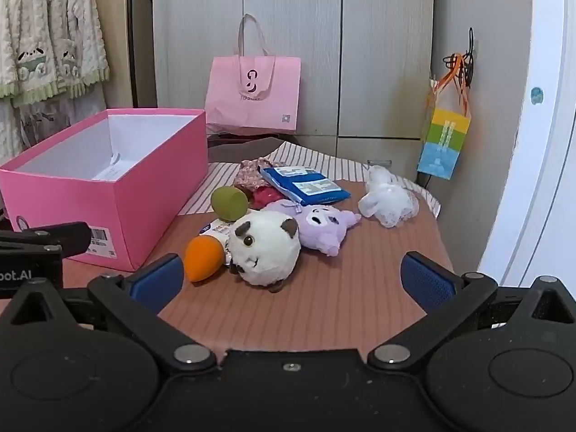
**Grasp planning: width of the white fluffy toy at (265, 249) (cm)?**
Approximately 7 centimeters.

**Next, the distance between the open pink box at (105, 195) and the purple plush at (325, 224). Report lengths in cm.**
23 centimeters

**Which has the lower depth value, the open pink box at (105, 195) or the green sponge at (230, 203)?**
the open pink box

**Give me the range from the camera to the white fluffy toy at (265, 249). Report lengths in cm.**
It's about 30 centimeters away.

**Say which is nearer to the lens: the purple plush at (325, 224) or the orange sponge at (205, 258).**
The orange sponge is nearer.

**How far do you reckon the green sponge at (230, 203) is from the white fluffy toy at (265, 249) (cm)?**
Around 11 centimeters.

